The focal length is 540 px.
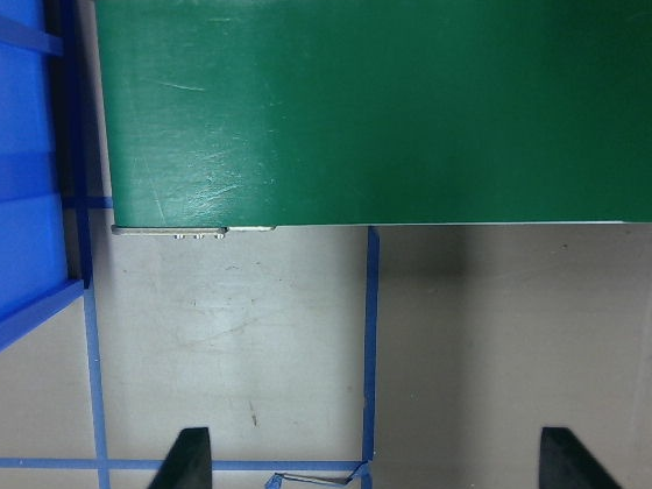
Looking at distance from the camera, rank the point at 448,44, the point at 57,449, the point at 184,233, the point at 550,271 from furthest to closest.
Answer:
the point at 57,449 → the point at 550,271 → the point at 184,233 → the point at 448,44

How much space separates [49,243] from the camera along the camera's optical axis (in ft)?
1.39

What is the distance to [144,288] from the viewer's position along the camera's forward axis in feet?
1.51

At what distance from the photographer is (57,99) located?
0.43 m

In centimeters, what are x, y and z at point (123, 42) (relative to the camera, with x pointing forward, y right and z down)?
(35.6, -13.2, -13.2)

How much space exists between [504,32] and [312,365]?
30.1 centimetres

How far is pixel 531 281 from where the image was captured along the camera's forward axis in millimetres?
454

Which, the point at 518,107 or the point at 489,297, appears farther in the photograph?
the point at 489,297

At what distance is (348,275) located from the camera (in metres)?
0.46

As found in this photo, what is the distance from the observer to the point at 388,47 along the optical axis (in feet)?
1.17

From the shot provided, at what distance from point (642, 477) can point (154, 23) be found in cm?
55.5

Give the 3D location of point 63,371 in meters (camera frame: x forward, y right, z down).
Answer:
(0.475, -0.229, 0.111)

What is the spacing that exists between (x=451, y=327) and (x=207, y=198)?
23.3 centimetres

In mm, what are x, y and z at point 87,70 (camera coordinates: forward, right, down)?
(425, -186, -136)

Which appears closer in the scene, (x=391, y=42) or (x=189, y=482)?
(x=189, y=482)

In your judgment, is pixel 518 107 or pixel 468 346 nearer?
pixel 518 107

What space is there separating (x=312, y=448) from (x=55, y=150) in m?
0.33

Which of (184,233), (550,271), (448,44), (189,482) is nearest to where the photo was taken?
(189,482)

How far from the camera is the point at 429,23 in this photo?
1.155ft

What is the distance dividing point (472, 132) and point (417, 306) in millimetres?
162

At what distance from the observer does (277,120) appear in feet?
1.20

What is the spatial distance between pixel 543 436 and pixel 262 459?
39.2 cm

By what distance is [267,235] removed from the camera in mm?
449
